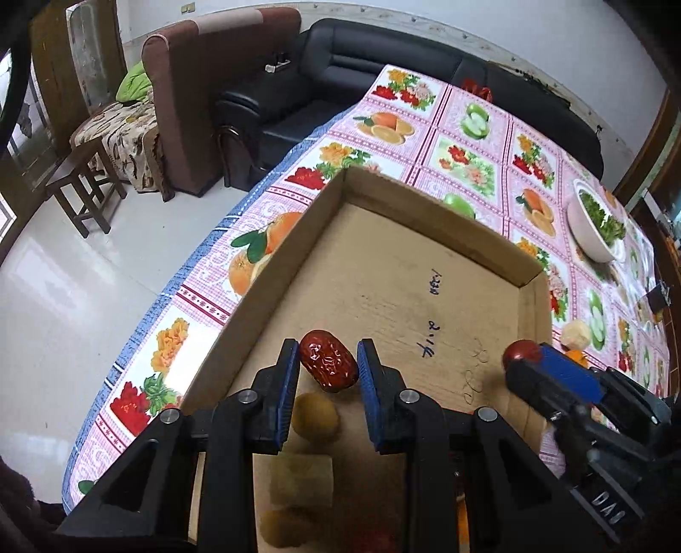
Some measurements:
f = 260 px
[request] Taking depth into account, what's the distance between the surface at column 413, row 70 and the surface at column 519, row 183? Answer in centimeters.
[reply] 111.5
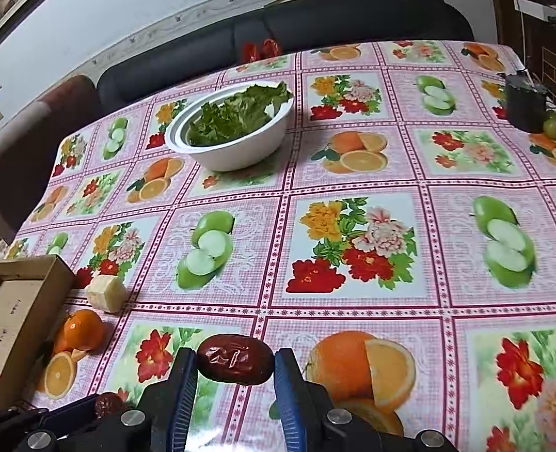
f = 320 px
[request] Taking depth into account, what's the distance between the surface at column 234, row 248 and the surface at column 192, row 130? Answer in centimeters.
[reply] 17.0
